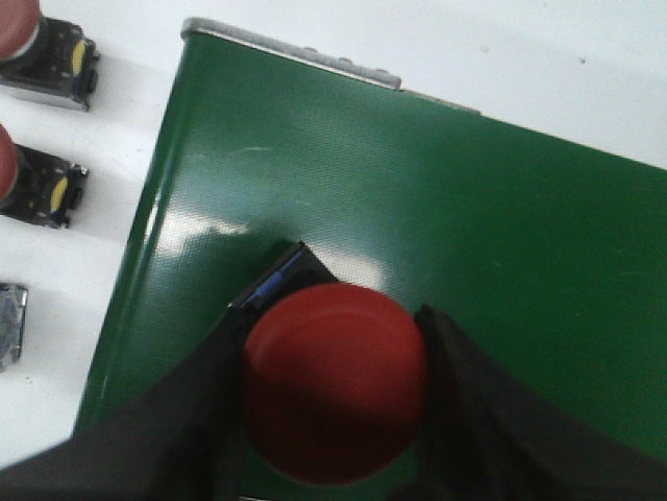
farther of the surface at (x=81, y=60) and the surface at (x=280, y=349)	surface at (x=81, y=60)
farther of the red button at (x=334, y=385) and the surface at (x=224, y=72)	surface at (x=224, y=72)
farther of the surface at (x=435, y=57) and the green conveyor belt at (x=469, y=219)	surface at (x=435, y=57)
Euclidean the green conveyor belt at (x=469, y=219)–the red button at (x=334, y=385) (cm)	10.4
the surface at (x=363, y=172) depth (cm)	18.4
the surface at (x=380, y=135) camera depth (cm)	18.6
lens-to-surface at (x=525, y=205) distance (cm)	19.2
